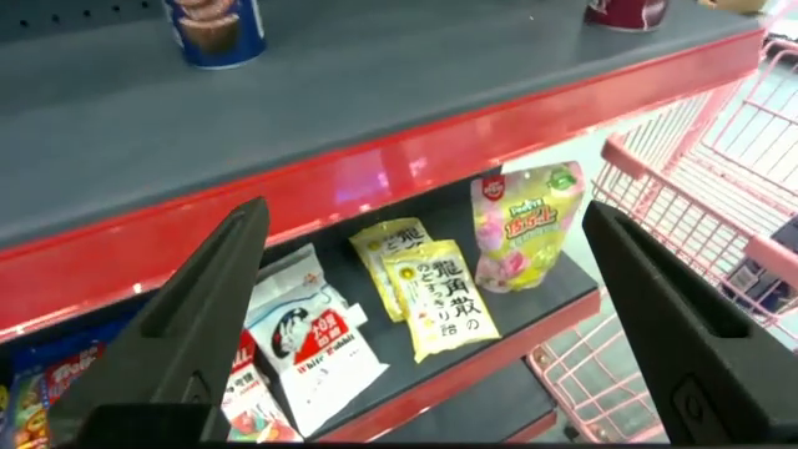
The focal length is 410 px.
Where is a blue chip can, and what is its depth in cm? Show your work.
Pixel: (217, 25)
Endpoints: (175, 34), (263, 34)
Apparent span = 263 − 175 = 88 px
Real span ≈ 6.5 cm
Depth = focal length × real span ÷ apparent span = 410 × 6.5 ÷ 88 = 30.3 cm
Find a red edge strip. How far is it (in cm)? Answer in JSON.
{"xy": [378, 422], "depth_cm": 55.6}
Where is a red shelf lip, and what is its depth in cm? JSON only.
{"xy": [79, 270], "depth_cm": 20.3}
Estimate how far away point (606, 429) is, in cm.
94.4
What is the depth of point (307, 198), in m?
0.239
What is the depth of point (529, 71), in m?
0.296
